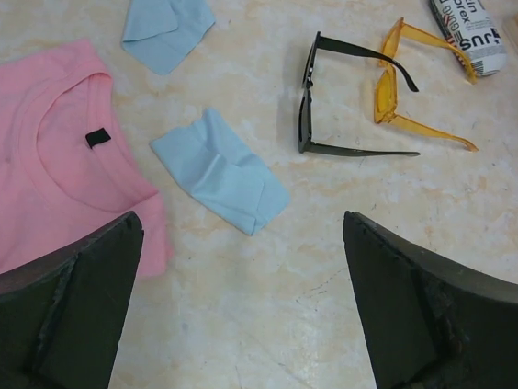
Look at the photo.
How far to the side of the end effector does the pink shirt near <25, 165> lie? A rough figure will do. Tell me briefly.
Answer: About 19 cm left.
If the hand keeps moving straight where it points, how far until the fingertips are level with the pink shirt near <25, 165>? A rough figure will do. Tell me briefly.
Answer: Close to 13 cm.
